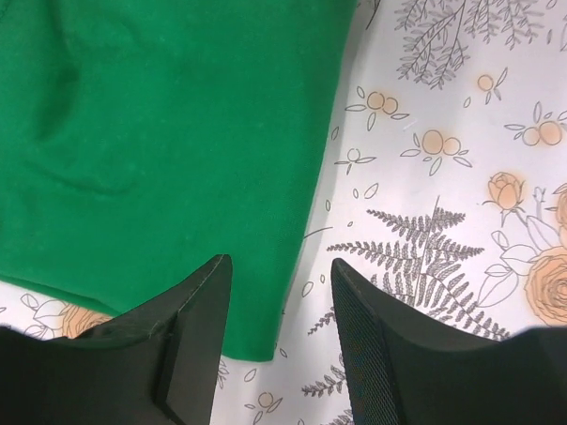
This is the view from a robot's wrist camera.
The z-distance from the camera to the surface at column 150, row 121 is 17 centimeters.
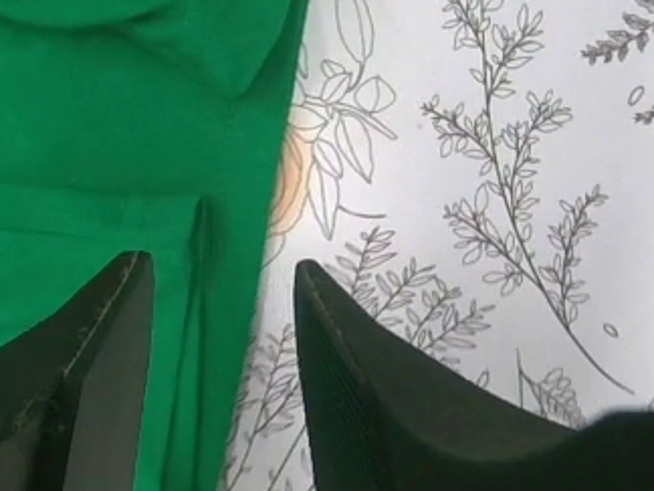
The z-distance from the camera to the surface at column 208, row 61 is 18 centimeters.
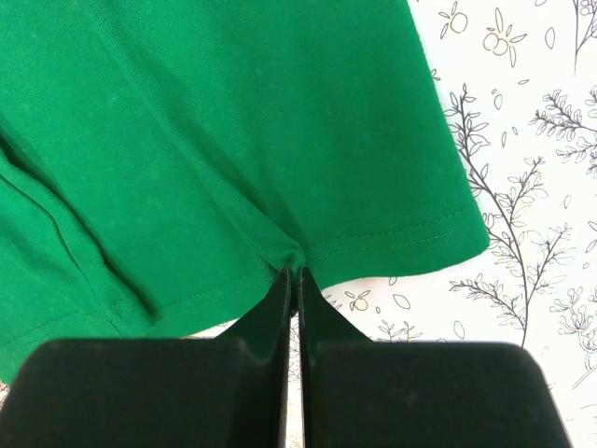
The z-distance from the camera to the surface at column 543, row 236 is 15 centimeters.
